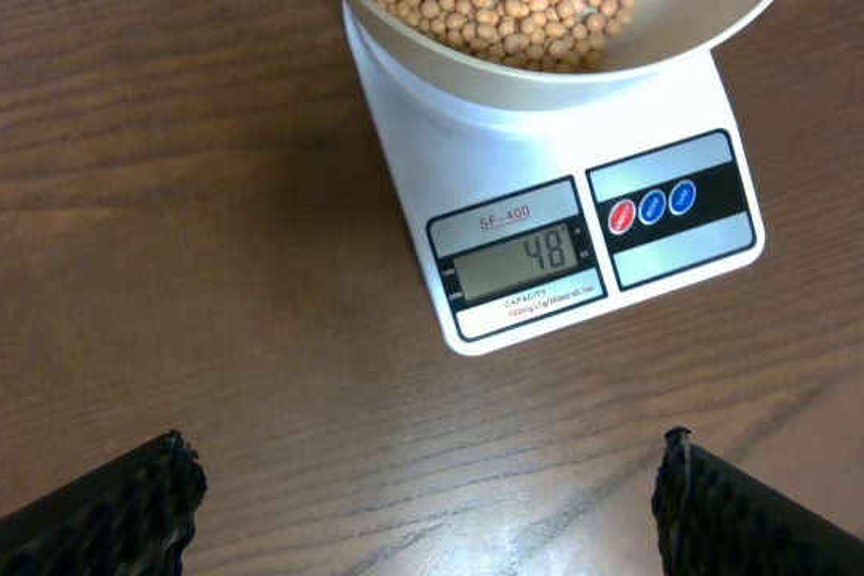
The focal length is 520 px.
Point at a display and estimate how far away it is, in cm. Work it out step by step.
Pixel: (533, 256)
Endpoints: (460, 280), (571, 244)
Apparent span = sqrt((571 - 460)**2 + (280 - 244)**2) = 117 px
Physical span ~ 5.1 cm
Depth = focal length * physical span / apparent span = 520 * 5.1 / 117 = 22.7 cm
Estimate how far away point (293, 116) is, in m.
0.242
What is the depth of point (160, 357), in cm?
23.1
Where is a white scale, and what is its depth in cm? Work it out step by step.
Pixel: (580, 207)
Endpoints: (396, 185), (720, 80)
Apparent span = sqrt((720 - 396)**2 + (185 - 80)**2) = 341 px
Physical span ~ 15.1 cm
Depth = focal length * physical span / apparent span = 520 * 15.1 / 341 = 23.0 cm
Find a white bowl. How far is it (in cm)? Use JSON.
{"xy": [498, 90], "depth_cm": 15.9}
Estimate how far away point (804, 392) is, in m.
0.243
